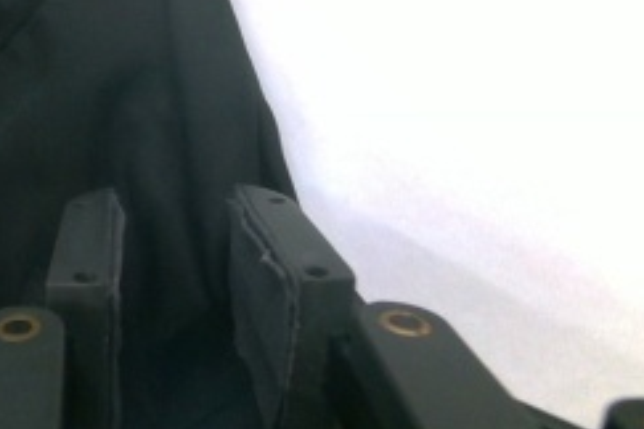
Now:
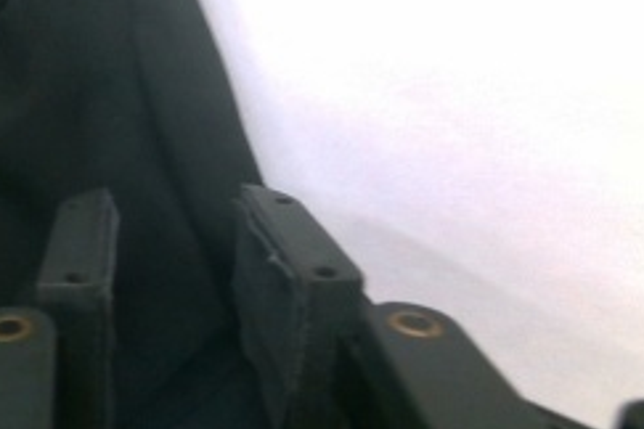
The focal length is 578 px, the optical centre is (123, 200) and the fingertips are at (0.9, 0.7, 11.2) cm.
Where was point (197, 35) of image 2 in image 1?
[226, 32]
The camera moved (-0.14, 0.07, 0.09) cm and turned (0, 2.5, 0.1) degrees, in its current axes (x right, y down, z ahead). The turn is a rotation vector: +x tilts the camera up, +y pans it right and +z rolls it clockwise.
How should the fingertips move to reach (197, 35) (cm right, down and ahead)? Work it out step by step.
Same point in image 1: (226, 32)
Lens distortion: small
Without the rotation = (226, 32) rotated by (0, -2.5, -0.1) degrees = (200, 33)
Parallax in x = 200 - 197 = 3 px, too small to triangulate
Estimated depth ≈ 14.1 cm
Right of the camera = (x - centre x) * depth / focal length = (197 - 123) * 14.1 / 578 = 1.8 cm
Down from the camera = (y - centre y) * depth / focal length = (35 - 200) * 14.1 / 578 = -4.0 cm
Offset = (right, down, depth) - fingertips = (1.8, -4.0, 14.1) - (0.9, 0.7, 11.2) = (0.9, -4.7, 2.9) cm
Would the fingertips close on that exact spot? no
